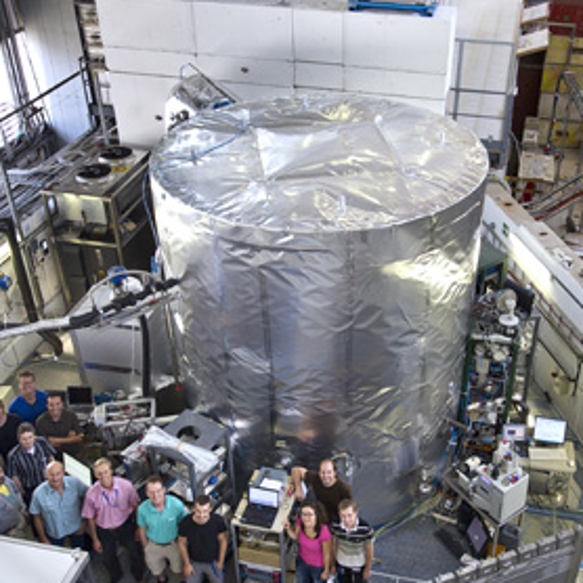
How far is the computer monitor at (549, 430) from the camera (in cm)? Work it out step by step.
Opposite edges: (532, 430), (566, 430)
Real span ≈ 34.4 cm
Span in pixels = 566 - 532 = 34 px
Focal length ≈ 800 px
Distance from the camera = focal length · real span / span in pixels = 800 · 34.4 / 34 = 809.4 cm
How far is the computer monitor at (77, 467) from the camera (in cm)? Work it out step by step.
Opposite edges: (63, 460), (92, 480)
Real span ≈ 32.0 cm
Span in pixels = √((92 - 63)² + (480 - 460)²) = 35 px
Distance from the camera = focal length · real span / span in pixels = 800 · 32.0 / 35 = 731.4 cm
